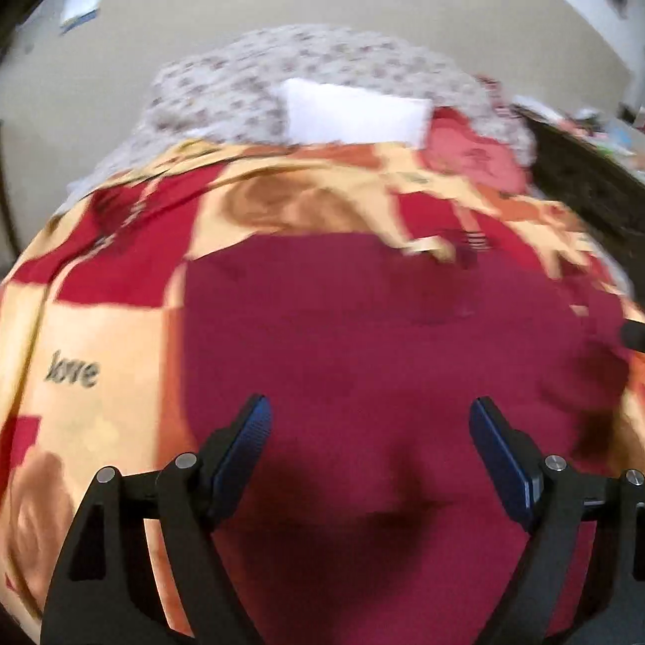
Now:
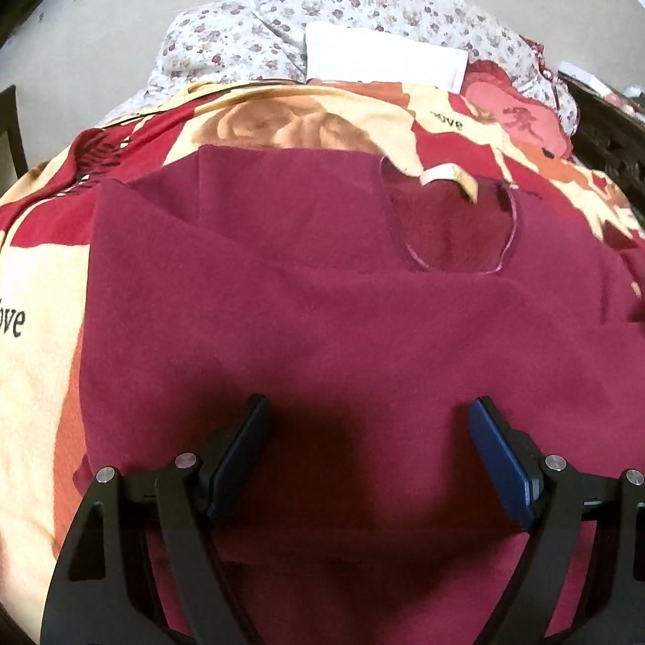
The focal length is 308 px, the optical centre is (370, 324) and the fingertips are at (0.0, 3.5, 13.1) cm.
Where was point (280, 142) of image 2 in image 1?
[289, 219]
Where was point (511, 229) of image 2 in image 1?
[477, 282]
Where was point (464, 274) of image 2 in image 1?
[441, 318]
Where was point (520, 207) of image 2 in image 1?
[483, 264]
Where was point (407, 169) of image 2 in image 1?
[389, 235]
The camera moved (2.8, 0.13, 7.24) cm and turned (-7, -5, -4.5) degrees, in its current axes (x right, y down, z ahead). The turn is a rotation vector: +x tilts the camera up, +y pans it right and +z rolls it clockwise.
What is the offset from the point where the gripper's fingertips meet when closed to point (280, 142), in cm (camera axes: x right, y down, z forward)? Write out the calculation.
Same point in image 1: (289, 219)
Lens distortion: too large to triangulate
Estimated depth: about 21.7 cm
Right of the camera: about -7.5 cm
Down from the camera: about -15.2 cm
From the fingertips = (right, down, depth) - fingertips = (-7.5, -15.2, 21.7) - (0.0, 3.5, 13.1) = (-7.5, -18.7, 8.6) cm
Between the fingers? no
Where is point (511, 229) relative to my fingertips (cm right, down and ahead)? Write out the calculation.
Same point in image 1: (477, 282)
Lens distortion: too large to triangulate
Estimated depth: about 18.0 cm
Right of the camera: about 9.3 cm
Down from the camera: about -6.2 cm
From the fingertips = (right, down, depth) - fingertips = (9.3, -6.2, 18.0) - (0.0, 3.5, 13.1) = (9.3, -9.7, 4.9) cm
Between the fingers? no
